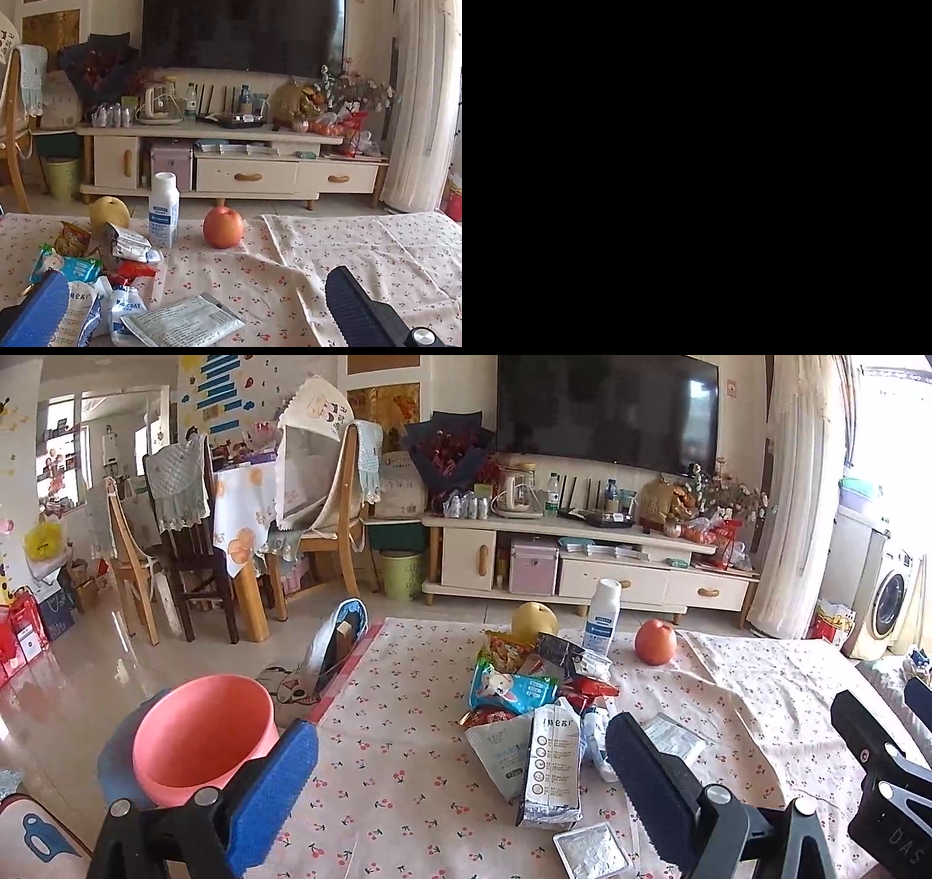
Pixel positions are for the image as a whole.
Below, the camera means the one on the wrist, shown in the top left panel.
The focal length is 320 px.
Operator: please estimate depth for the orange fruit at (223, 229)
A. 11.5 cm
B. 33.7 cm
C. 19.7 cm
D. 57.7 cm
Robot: D. 57.7 cm
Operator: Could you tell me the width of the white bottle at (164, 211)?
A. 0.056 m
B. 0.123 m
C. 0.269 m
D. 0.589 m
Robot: A. 0.056 m
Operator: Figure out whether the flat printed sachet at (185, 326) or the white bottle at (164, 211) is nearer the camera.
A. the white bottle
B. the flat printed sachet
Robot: B. the flat printed sachet
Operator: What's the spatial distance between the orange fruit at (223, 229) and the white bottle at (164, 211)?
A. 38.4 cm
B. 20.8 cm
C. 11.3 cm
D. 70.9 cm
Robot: C. 11.3 cm
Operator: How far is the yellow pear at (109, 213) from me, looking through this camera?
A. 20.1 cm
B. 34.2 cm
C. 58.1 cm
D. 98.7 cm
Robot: C. 58.1 cm
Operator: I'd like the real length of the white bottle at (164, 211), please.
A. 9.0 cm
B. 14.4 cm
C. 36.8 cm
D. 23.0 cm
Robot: B. 14.4 cm
